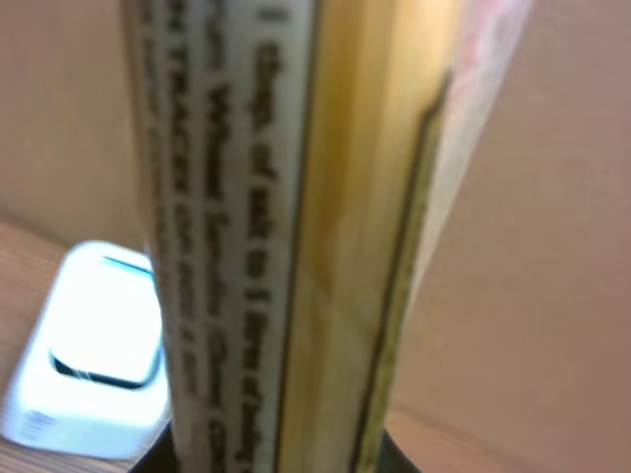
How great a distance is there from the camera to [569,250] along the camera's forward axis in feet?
1.169

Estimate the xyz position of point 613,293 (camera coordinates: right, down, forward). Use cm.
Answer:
(24.7, 4.8, 37.9)

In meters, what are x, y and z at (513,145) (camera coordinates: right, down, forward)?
(0.136, -0.063, 0.307)

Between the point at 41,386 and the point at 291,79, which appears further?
the point at 41,386

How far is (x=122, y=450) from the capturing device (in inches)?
10.97

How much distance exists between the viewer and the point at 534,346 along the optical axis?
1.393ft

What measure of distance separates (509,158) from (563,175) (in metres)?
0.040

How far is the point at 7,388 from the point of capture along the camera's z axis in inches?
10.69

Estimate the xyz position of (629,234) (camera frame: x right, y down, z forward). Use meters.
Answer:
(0.235, -0.002, 0.343)

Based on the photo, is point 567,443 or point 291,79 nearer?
point 291,79

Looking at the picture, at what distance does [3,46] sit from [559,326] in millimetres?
510

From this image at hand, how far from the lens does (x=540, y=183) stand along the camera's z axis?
0.323 m

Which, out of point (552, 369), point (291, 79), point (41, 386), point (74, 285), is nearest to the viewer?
point (291, 79)

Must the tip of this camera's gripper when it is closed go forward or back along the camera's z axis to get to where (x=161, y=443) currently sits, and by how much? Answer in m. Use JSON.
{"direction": "back", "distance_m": 0.034}

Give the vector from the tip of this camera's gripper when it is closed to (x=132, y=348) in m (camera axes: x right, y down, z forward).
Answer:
(-0.113, 0.041, 0.179)

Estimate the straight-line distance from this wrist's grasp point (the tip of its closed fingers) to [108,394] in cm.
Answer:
21.4

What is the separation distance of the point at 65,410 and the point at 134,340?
0.189ft

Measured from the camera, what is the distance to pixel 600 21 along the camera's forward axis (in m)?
0.258

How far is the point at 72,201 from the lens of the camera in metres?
0.362

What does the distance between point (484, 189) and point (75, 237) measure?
35.5cm

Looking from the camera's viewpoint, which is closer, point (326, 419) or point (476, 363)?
point (326, 419)

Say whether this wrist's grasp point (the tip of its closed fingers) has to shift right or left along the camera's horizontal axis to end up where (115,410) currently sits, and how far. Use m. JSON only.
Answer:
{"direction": "left", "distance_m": 0.119}

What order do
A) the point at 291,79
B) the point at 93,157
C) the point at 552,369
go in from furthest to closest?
the point at 552,369, the point at 93,157, the point at 291,79

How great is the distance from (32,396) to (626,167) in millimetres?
414

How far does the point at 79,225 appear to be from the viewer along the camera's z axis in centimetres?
37.6

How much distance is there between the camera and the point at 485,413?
19.49 inches

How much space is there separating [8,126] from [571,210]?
44.5 cm
